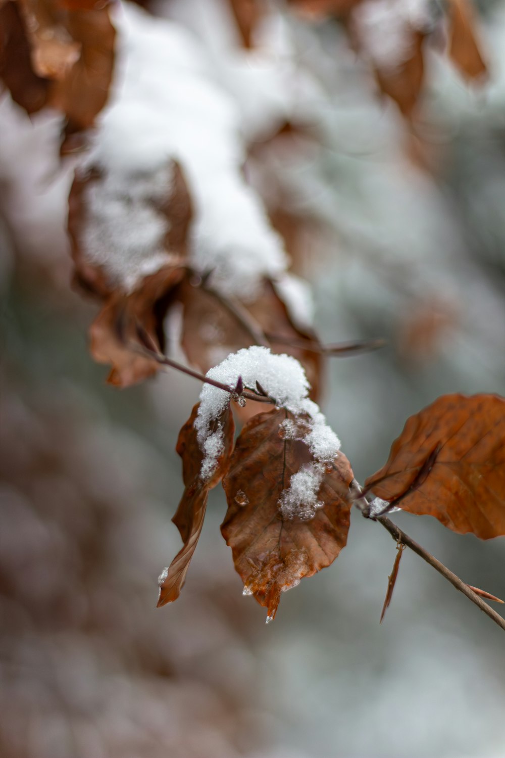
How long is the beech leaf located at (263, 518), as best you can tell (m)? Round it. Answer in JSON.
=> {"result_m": 0.06}
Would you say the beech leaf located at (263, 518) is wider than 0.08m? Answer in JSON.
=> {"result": false}
